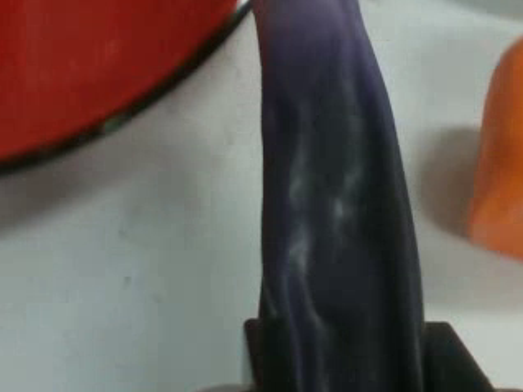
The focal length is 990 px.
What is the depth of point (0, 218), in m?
0.307
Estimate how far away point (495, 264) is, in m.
0.291
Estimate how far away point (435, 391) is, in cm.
15.5
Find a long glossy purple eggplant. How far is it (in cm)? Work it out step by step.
Location: (339, 256)
Endpoints: (263, 209), (407, 194)
Apparent size = sqrt((407 - 263)**2 + (209 - 194)**2) = 145 px
Real size ~ 2.5 cm
Depth = focal length * real size / apparent size = 990 * 2.5 / 145 = 17.1 cm
